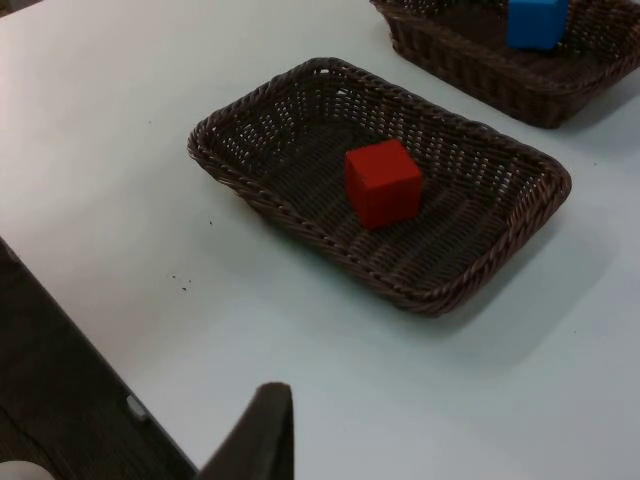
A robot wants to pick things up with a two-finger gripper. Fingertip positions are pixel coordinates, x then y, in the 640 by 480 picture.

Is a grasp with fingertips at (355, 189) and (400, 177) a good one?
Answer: No

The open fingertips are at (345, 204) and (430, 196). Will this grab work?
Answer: Yes

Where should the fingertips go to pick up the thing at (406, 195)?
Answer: [[340, 211], [431, 182]]

